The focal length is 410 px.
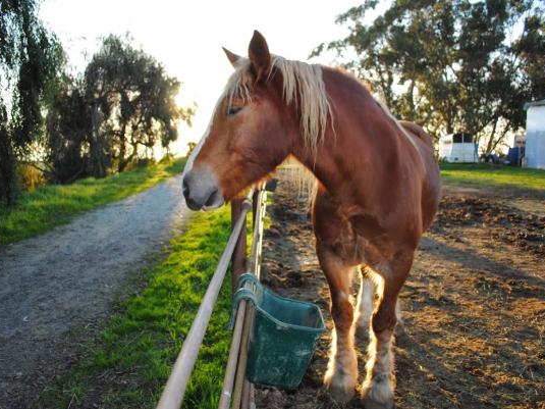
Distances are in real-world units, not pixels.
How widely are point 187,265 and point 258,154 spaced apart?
152 inches

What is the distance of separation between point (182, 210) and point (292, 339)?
910cm

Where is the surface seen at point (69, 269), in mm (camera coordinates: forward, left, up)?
(5781, 2873, -924)

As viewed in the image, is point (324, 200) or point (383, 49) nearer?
point (324, 200)

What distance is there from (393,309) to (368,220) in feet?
2.55

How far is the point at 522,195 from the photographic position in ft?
42.7

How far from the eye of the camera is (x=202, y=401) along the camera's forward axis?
2629mm

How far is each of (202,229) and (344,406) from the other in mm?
5724

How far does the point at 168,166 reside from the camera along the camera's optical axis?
84.5ft

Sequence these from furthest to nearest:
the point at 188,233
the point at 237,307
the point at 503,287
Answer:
the point at 188,233 > the point at 503,287 > the point at 237,307

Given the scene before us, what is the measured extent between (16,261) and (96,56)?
19.5 m

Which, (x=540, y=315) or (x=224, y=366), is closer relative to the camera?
(x=224, y=366)

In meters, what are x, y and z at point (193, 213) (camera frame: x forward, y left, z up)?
(10.60, 2.05, -0.24)

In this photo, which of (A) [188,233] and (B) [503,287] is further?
(A) [188,233]

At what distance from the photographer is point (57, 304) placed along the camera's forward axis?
4569 millimetres

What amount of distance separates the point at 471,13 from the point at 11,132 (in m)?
34.4

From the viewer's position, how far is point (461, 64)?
1330 inches

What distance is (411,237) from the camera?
2.80 metres

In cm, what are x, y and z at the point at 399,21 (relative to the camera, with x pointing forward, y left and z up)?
(3498, -1069, 1533)

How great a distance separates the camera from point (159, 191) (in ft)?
47.3

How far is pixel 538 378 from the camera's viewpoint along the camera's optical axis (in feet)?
10.4

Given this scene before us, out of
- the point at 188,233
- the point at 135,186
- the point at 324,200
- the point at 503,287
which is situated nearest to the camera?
the point at 324,200

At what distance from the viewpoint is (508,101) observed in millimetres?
35138
